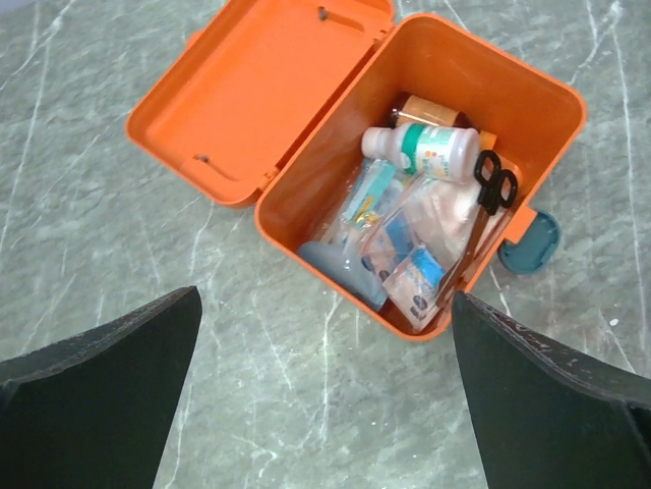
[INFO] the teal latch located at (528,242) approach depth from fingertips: 11.9 centimetres
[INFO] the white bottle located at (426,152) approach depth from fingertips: 21.1 centimetres
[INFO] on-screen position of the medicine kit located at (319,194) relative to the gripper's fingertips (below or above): above
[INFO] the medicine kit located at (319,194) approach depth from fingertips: 21.2 centimetres
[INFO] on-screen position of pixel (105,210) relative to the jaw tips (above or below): above
